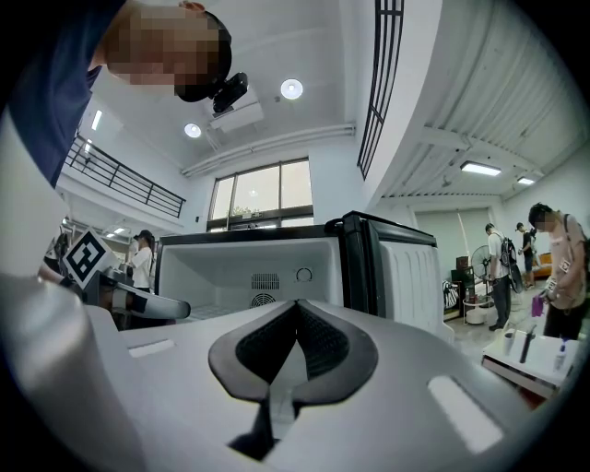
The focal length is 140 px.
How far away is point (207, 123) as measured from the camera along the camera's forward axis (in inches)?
120.12

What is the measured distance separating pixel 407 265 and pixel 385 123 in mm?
2205

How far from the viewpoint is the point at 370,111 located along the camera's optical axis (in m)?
1.839

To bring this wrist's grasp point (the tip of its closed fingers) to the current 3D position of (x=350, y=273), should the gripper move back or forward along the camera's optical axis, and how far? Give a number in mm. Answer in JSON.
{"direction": "forward", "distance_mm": 62}

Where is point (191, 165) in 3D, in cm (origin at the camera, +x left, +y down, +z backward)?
(403.6, -257.9, -426.0)

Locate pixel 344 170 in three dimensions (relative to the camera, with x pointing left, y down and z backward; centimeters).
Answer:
(-120.8, -161.5, -329.8)

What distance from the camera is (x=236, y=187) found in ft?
14.554

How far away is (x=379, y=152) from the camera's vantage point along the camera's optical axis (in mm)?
1837

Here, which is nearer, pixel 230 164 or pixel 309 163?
pixel 309 163

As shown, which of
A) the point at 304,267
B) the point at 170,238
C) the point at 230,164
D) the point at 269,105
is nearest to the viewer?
the point at 170,238

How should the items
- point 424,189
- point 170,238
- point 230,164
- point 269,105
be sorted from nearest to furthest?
1. point 170,238
2. point 424,189
3. point 269,105
4. point 230,164

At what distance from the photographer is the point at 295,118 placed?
10.643 feet

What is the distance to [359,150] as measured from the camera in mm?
2892

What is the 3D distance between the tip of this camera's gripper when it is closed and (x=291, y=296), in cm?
30.8

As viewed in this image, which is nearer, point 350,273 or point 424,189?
point 350,273

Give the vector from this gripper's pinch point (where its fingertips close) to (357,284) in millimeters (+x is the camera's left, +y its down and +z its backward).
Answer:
(-81, 10, -51)

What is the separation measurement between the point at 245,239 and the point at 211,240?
7.0 cm

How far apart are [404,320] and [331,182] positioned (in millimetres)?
3487

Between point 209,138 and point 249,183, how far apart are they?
1.951m

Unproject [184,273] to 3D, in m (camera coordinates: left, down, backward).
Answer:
(0.288, 0.104, -0.294)

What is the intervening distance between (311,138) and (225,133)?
106.84 inches

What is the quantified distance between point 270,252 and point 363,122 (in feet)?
11.853

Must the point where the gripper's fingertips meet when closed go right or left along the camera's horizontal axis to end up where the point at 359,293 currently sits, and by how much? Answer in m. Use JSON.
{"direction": "right", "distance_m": 0.082}

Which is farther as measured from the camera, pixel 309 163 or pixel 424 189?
pixel 309 163

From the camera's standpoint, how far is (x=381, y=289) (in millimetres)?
146

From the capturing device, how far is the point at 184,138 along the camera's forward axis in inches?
132.60

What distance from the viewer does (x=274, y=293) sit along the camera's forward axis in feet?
1.286
